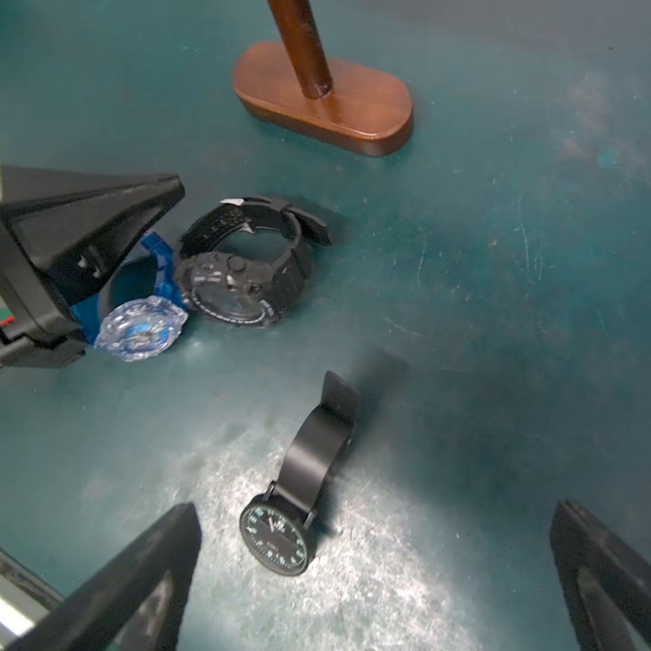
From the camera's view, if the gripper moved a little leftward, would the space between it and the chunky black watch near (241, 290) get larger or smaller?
Smaller.

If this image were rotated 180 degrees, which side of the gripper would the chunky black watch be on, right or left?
Right.

